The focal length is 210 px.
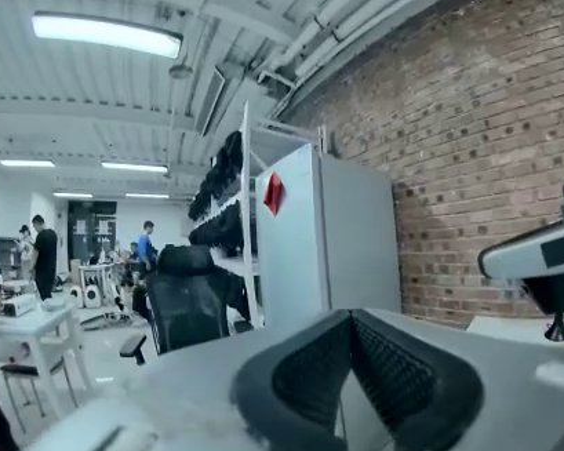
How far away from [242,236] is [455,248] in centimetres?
108.2

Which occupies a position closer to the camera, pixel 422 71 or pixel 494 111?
pixel 494 111

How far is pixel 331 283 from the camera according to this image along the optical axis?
0.729 metres

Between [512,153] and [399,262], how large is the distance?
77.9cm

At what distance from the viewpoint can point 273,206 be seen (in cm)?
90.6

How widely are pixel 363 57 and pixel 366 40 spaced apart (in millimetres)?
134

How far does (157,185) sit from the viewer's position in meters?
4.266

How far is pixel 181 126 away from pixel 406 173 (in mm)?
2906

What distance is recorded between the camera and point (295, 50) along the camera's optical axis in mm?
1176

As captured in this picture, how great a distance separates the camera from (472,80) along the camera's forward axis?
1.808 feet

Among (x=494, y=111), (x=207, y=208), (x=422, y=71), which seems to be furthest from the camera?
(x=207, y=208)

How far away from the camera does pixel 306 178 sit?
28.93 inches

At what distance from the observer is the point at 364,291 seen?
81.2 cm

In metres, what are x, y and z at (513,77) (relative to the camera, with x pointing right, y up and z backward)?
(0.927, 0.620, -0.384)

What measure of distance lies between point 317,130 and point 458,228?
1182mm

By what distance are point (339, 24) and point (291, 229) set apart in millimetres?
1417

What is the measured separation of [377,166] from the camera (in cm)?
110.5

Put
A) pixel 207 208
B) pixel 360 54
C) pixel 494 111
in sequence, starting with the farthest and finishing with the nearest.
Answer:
pixel 207 208 > pixel 360 54 > pixel 494 111

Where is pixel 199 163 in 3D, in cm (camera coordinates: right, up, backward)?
(-175.7, 124.1, -428.3)

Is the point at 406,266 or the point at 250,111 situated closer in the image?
the point at 406,266

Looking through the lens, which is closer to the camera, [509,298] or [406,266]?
[509,298]

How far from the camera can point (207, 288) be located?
1357 millimetres

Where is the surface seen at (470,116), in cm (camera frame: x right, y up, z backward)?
(82.0, 48.8, -59.9)
